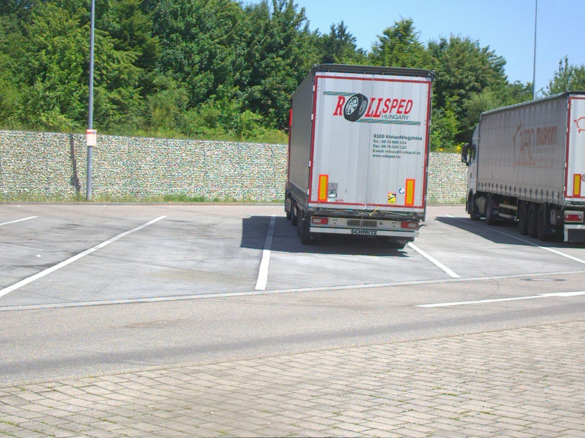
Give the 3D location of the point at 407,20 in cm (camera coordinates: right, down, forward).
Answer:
(637, -1096, 6950)

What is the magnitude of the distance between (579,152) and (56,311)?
1967cm

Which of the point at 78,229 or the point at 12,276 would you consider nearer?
the point at 12,276

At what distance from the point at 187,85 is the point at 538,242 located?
79.0 feet

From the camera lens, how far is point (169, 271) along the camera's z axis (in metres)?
21.3

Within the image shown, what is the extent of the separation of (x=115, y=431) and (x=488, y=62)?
65640 millimetres

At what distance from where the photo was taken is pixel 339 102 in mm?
26541

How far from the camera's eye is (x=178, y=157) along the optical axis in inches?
2040

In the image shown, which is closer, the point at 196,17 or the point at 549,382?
the point at 549,382

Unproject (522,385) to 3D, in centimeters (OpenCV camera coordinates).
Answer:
(168, 121, 915)

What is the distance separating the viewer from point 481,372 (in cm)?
981

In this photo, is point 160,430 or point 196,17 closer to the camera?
point 160,430

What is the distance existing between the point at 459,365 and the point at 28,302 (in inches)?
308

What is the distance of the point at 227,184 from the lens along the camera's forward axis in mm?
53502

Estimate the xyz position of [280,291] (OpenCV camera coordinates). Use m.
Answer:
(-0.19, 1.09, 18.89)

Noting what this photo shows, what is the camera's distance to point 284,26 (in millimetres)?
61032

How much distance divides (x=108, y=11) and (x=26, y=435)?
49.6 meters

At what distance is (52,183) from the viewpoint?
47200 mm

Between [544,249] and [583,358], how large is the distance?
2060 centimetres

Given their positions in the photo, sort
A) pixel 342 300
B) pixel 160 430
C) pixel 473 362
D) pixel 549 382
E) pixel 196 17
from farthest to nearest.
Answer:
pixel 196 17 → pixel 342 300 → pixel 473 362 → pixel 549 382 → pixel 160 430

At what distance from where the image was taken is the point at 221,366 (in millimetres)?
9522

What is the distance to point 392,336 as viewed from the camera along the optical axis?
502 inches

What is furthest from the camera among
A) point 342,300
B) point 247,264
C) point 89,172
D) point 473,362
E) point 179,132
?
point 179,132
